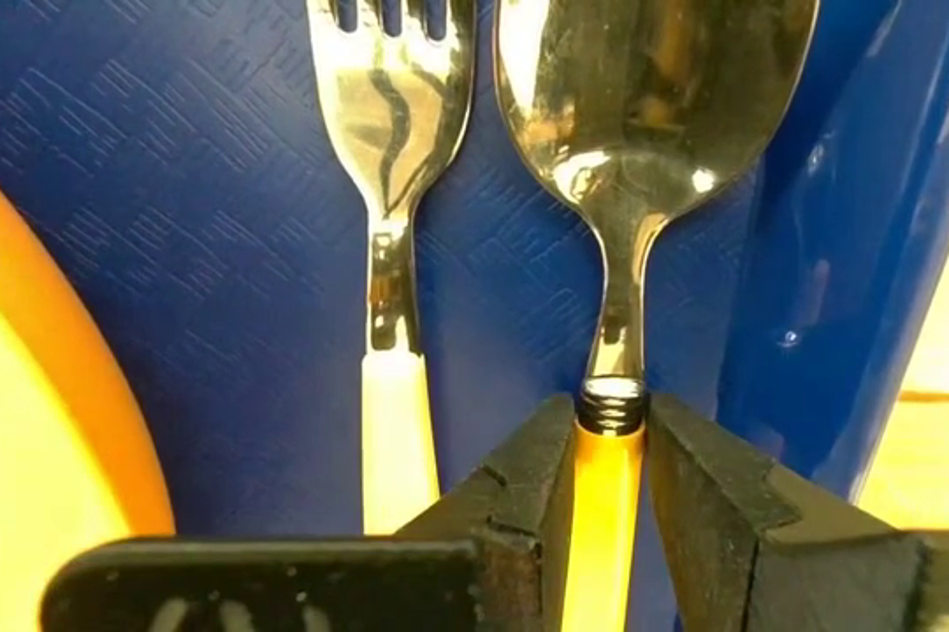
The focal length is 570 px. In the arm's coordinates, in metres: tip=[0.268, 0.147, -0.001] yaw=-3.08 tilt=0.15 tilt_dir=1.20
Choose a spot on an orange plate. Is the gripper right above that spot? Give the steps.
Orange plate: at (60, 438)
Going straight down, the gripper lands at: (614, 415)
Gap right in the picture: about -0.073 m
Gap up in the picture: about 0.021 m (as if seen from straight overhead; perspective puts the point's pixel below the landing spot)
Picture right, in the arm's axes = (cos(yaw), sin(yaw)) = (cos(-3.08), sin(-3.08)) = (-0.998, -0.062)
Picture up, in the arm's axes = (-sin(yaw), cos(yaw)) = (0.062, -0.998)
Move = gap right * picture right + gap up * picture up = -0.073 * (-0.998, -0.062) + 0.021 * (0.062, -0.998) = (0.074, -0.016) m
New position = tip + move = (0.268, 0.147) + (0.074, -0.016) = (0.342, 0.131) m
Distance to move = sqrt(0.074^2 + (-0.016)^2) = 0.076 m
Lined up (within 0.02 m)? 0.076 >= 0.02, so no
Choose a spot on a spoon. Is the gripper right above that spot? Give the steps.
Spoon: at (642, 167)
Going straight down, the gripper lands at: (614, 415)
Gap right in the picture: about 0.003 m
Gap up in the picture: about 0.047 m
Picture right, in the arm's axes = (cos(yaw), sin(yaw)) = (cos(-3.08), sin(-3.08)) = (-0.998, -0.062)
Picture up, in the arm's axes = (-sin(yaw), cos(yaw)) = (0.062, -0.998)
Move = gap right * picture right + gap up * picture up = 0.003 * (-0.998, -0.062) + 0.047 * (0.062, -0.998) = (0.000, -0.047) m
New position = tip + move = (0.268, 0.147) + (0.000, -0.047) = (0.268, 0.100) m
Distance to move = sqrt(0.000^2 + (-0.047)^2) = 0.047 m
Lined up (within 0.02 m)? 0.047 >= 0.02, so no
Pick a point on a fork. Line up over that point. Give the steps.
Fork: at (391, 211)
Going straight down, the gripper lands at: (614, 415)
Gap right in the picture: about -0.038 m
Gap up in the picture: about 0.040 m
Picture right, in the arm's axes = (cos(yaw), sin(yaw)) = (cos(-3.08), sin(-3.08)) = (-0.998, -0.062)
Picture up, in the arm's axes = (-sin(yaw), cos(yaw)) = (0.062, -0.998)
Move = gap right * picture right + gap up * picture up = -0.038 * (-0.998, -0.062) + 0.040 * (0.062, -0.998) = (0.040, -0.038) m
New position = tip + move = (0.268, 0.147) + (0.040, -0.038) = (0.308, 0.109) m
Distance to move = sqrt(0.040^2 + (-0.038)^2) = 0.055 m
Lined up to begin with (within 0.02 m)? 0.055 >= 0.02, so no
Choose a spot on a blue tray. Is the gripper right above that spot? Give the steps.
Blue tray: at (217, 264)
Going straight down, the gripper lands at: (614, 415)
Gap right in the picture: about -0.070 m
Gap up in the picture: about 0.030 m
Picture right, in the arm's axes = (cos(yaw), sin(yaw)) = (cos(-3.08), sin(-3.08)) = (-0.998, -0.062)
Picture up, in the arm's axes = (-sin(yaw), cos(yaw)) = (0.062, -0.998)
Move = gap right * picture right + gap up * picture up = -0.070 * (-0.998, -0.062) + 0.030 * (0.062, -0.998) = (0.072, -0.026) m
New position = tip + move = (0.268, 0.147) + (0.072, -0.026) = (0.340, 0.121) m
Distance to move = sqrt(0.072^2 + (-0.026)^2) = 0.077 m
Lined up (within 0.02 m)? 0.077 >= 0.02, so no
